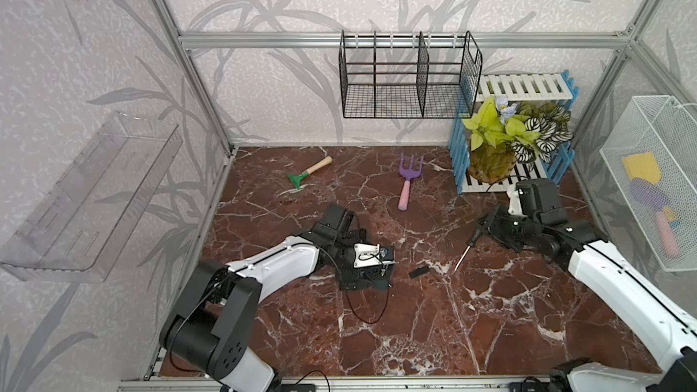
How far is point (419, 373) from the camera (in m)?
0.791
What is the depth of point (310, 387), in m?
0.767
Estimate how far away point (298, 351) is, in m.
0.819
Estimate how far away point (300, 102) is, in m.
1.142
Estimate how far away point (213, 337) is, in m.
0.452
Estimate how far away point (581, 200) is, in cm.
109.4
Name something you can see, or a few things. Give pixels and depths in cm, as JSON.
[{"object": "glass vase with plants", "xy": [505, 136], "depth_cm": 92.2}, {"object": "purple pink garden fork", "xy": [409, 173], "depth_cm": 115.5}, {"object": "purple pink garden trowel", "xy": [643, 189], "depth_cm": 89.4}, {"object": "green rake wooden handle", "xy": [295, 179], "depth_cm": 113.3}, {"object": "yellow sponge", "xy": [646, 169], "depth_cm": 86.0}]
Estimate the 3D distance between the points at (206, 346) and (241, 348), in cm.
4.8
